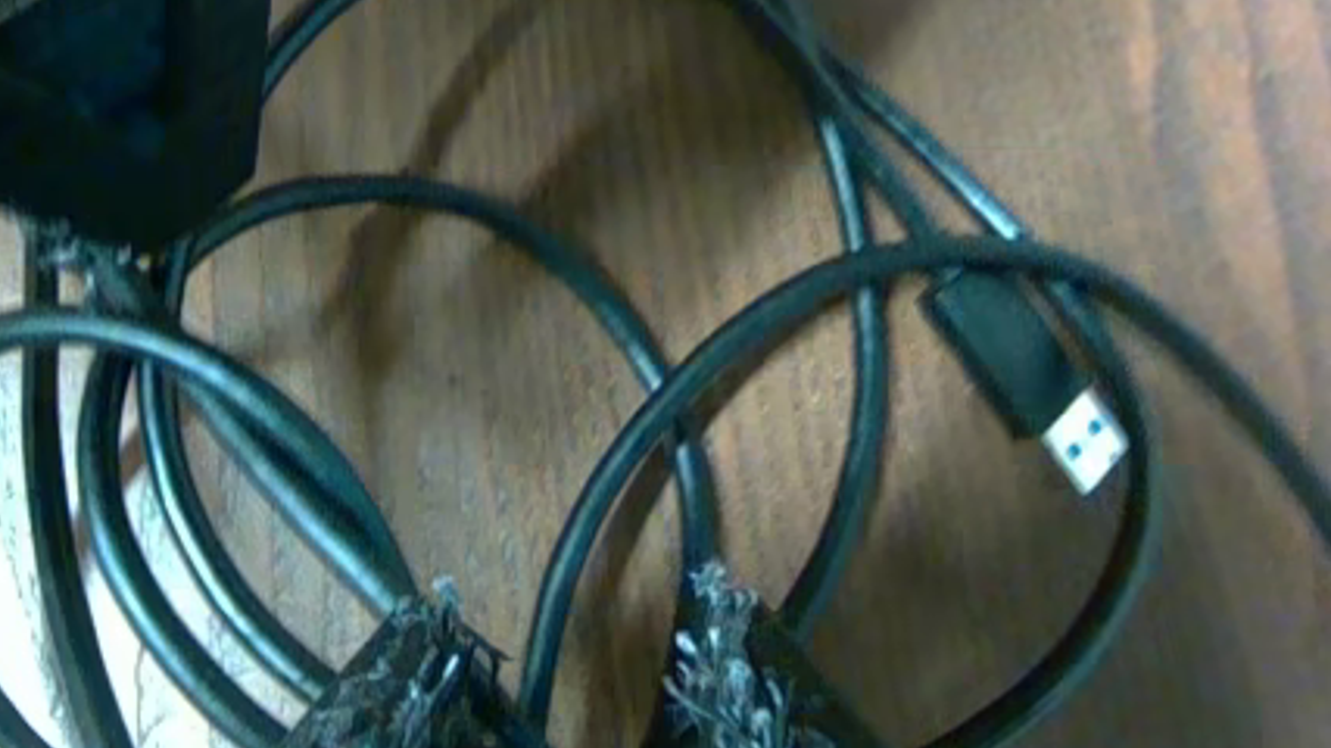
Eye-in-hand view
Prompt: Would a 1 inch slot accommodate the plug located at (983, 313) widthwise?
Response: Yep

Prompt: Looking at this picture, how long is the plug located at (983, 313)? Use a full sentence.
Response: The overall length of the plug located at (983, 313) works out to 1.5 inches.

